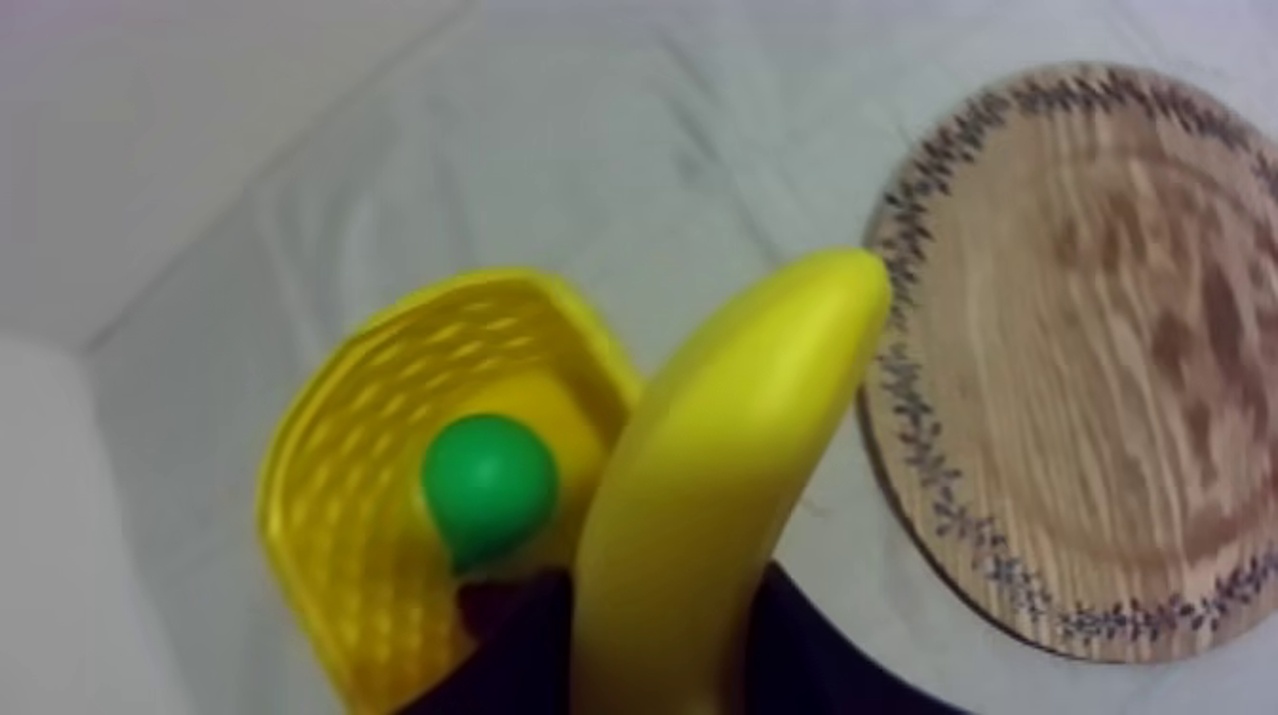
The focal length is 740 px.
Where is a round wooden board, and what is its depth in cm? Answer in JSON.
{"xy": [1113, 364], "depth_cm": 31.9}
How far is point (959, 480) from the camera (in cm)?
32.7
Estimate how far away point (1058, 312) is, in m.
0.330
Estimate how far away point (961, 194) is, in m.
0.348
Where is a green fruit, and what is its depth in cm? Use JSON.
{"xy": [489, 483], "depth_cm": 32.7}
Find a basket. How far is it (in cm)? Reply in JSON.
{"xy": [362, 514], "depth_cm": 33.4}
